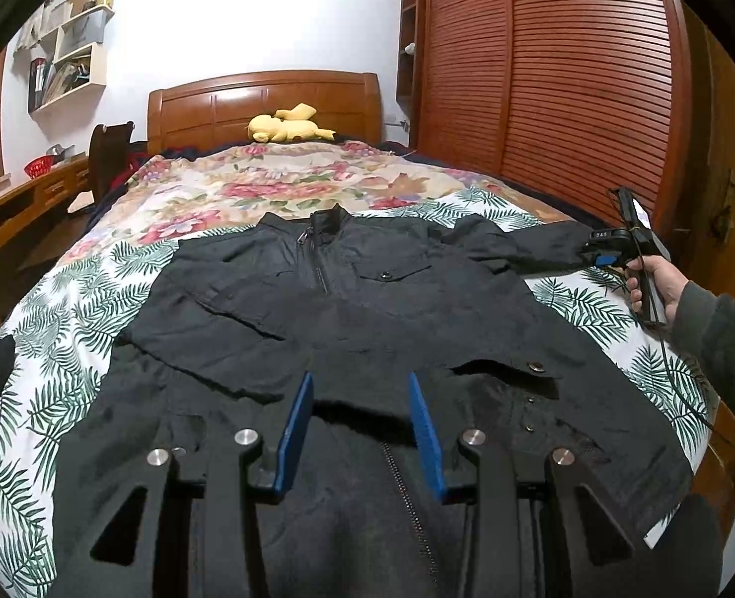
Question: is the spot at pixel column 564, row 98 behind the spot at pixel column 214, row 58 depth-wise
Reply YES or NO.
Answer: NO

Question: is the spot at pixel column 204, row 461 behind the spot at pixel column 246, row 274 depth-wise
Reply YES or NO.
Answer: NO

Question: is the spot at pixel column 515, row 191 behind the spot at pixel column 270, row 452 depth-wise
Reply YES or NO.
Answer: YES

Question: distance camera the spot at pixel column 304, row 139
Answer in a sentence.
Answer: The estimated depth of the spot at pixel column 304, row 139 from the camera is 57.8 inches.

